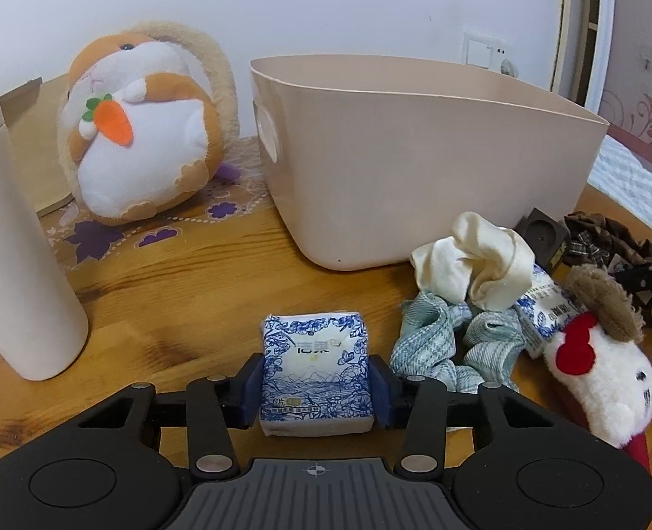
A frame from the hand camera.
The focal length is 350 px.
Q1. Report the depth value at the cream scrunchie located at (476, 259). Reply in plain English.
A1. The depth of the cream scrunchie located at (476, 259) is 16 cm.

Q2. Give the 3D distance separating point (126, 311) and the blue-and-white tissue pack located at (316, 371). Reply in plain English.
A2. Straight-line distance, point (126, 311) to the blue-and-white tissue pack located at (316, 371): 14 cm.

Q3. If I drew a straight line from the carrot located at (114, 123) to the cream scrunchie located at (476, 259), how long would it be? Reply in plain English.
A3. In the real scene, the carrot located at (114, 123) and the cream scrunchie located at (476, 259) are separated by 25 cm, point to point.

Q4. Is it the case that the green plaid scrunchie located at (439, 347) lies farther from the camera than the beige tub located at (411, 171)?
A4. No.

